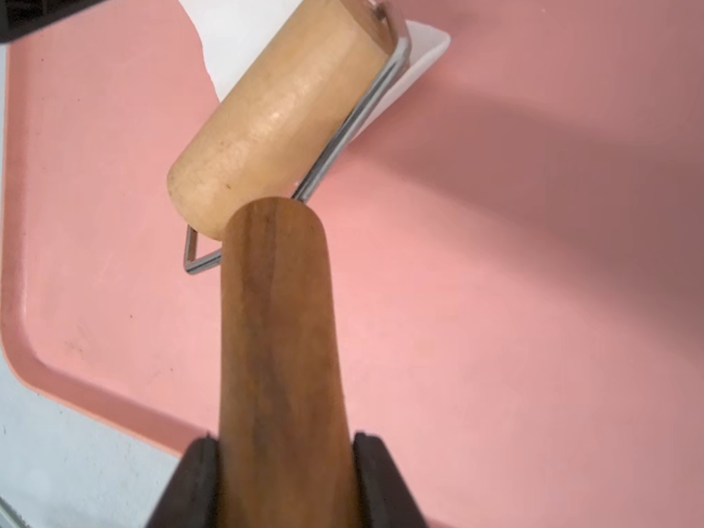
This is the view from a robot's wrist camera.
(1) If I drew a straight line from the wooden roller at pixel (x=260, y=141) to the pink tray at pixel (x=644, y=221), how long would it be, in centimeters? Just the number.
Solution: 12.5
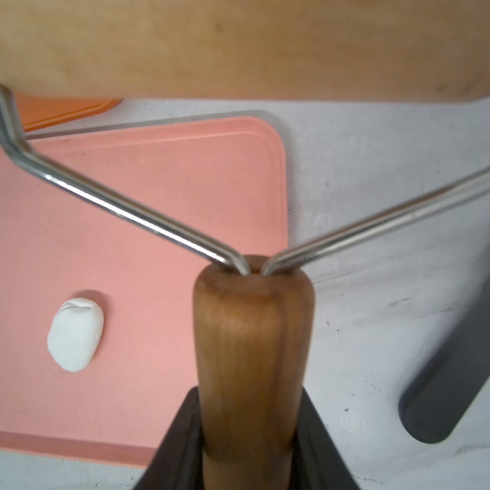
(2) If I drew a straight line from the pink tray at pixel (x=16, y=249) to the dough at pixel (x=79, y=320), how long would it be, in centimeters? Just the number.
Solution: 10.3
